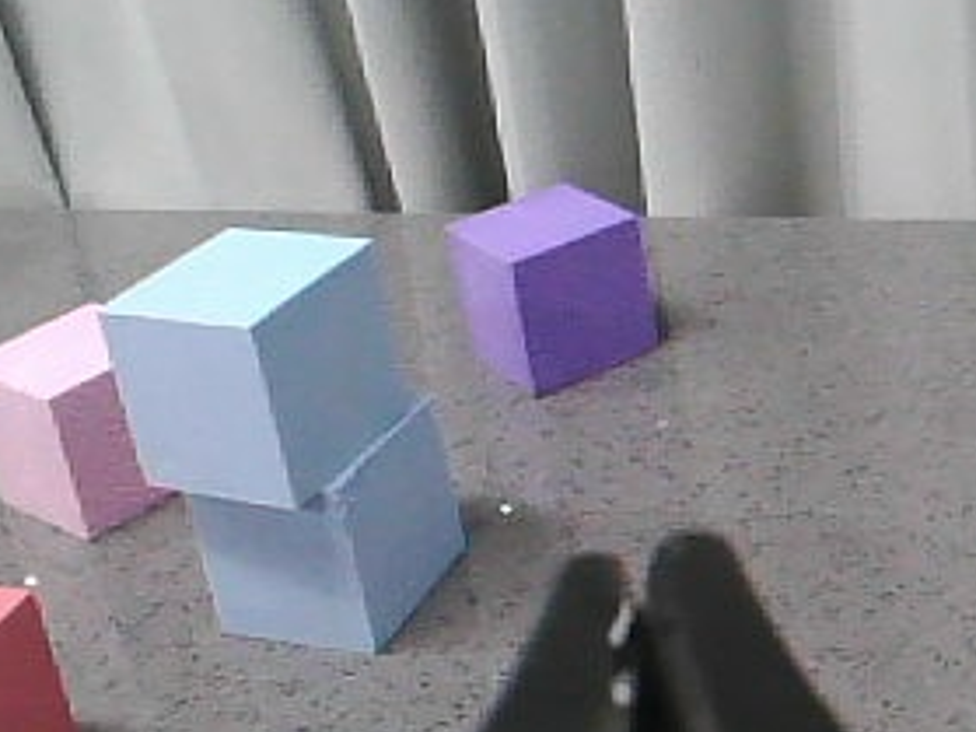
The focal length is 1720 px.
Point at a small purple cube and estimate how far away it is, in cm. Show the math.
Pixel: (554, 281)
Edge pixels: (531, 193), (587, 381)
Apparent size = sqrt((587 - 531)^2 + (381 - 193)^2) = 196 px
True size: about 8.2 cm
Distance = focal length * true size / apparent size = 1720 * 8.2 / 196 = 72.0 cm
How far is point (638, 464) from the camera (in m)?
0.626
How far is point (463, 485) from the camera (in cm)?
62.8
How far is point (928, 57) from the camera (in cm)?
76.9
